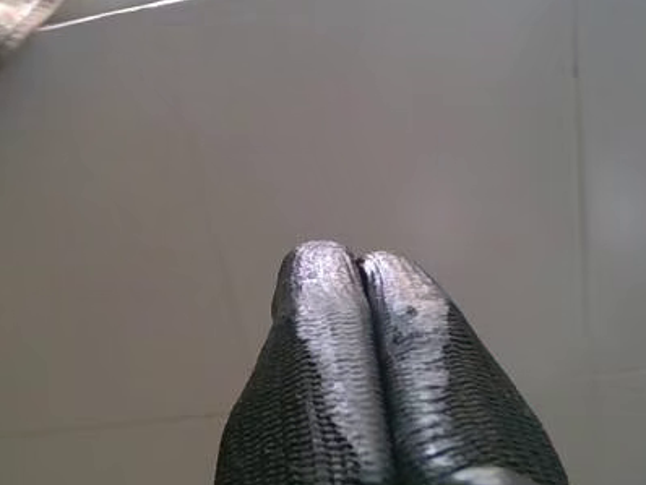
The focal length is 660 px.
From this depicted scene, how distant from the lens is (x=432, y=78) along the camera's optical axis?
1.006ft

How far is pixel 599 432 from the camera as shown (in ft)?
1.262

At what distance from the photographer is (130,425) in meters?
0.408

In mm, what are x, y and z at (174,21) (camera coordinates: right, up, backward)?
(-70, 104, -302)

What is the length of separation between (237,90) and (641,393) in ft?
0.903

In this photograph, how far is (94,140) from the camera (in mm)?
329

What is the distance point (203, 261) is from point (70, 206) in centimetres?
7.6

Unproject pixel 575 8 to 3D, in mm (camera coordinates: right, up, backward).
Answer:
(113, 105, -290)

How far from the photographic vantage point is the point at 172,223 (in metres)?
0.347

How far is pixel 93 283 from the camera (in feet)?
1.201

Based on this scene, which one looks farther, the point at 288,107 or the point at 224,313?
the point at 224,313

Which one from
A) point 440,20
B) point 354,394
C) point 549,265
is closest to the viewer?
point 354,394

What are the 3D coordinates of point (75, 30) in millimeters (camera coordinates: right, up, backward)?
(-117, 101, -304)

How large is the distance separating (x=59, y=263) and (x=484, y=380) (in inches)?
13.27

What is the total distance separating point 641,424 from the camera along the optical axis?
0.380m

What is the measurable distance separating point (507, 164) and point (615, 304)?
0.099 metres

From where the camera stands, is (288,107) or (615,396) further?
(615,396)

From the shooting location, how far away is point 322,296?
7.5cm

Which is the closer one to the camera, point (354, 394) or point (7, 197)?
point (354, 394)

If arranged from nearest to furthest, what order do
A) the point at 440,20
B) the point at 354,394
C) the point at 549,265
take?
the point at 354,394 → the point at 440,20 → the point at 549,265

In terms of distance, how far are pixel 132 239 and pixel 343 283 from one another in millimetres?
293

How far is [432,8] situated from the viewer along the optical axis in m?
0.294
